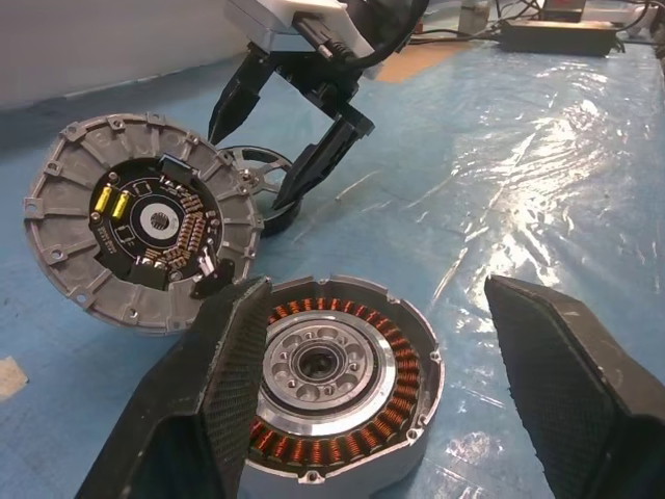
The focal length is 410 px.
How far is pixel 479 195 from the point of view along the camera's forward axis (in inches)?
12.53

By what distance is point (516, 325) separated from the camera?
8.7 centimetres

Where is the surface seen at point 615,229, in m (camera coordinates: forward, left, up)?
(0.277, -0.192, 0.019)

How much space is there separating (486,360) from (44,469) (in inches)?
7.38

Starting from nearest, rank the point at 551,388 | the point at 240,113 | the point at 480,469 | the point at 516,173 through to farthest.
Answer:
1. the point at 551,388
2. the point at 480,469
3. the point at 240,113
4. the point at 516,173

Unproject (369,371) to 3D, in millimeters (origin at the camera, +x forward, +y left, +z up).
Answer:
(153, -13, -43)

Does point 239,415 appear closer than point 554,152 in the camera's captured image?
Yes

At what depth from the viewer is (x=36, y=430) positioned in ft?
0.544

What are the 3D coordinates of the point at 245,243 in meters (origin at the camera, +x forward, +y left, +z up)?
(0.189, 0.042, 0.006)

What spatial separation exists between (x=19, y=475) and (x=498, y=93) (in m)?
0.620

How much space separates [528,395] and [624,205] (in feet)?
0.963

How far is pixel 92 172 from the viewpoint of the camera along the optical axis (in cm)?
15.2

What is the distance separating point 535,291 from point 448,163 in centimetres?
30.2

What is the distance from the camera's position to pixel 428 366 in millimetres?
155

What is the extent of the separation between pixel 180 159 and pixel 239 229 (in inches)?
1.58

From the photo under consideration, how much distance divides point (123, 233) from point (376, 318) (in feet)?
0.360

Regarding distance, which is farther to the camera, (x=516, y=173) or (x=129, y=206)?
(x=516, y=173)

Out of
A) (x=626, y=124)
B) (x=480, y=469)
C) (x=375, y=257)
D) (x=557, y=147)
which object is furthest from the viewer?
(x=626, y=124)

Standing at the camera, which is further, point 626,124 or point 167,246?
point 626,124

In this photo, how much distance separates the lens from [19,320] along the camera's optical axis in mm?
218

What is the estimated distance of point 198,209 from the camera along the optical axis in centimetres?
18.2

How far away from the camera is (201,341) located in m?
0.072

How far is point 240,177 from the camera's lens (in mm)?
195
